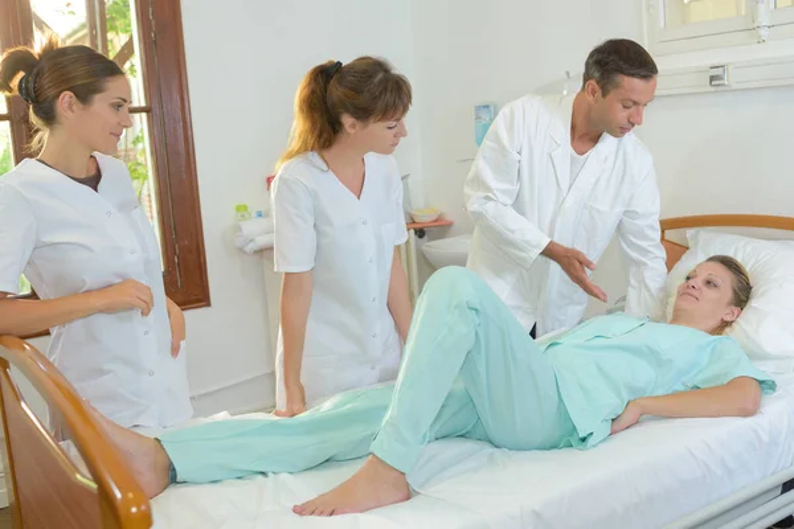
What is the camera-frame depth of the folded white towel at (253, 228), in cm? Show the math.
Edges: (237, 234), (273, 224)
Real size across the line of sight ≈ 15.3 cm
Size in the image = sqrt((273 - 237)^2 + (234 - 224)^2) = 37 px
Focal length ≈ 800 px
Depth = focal length * real size / size in the image = 800 * 15.3 / 37 = 330.8 cm
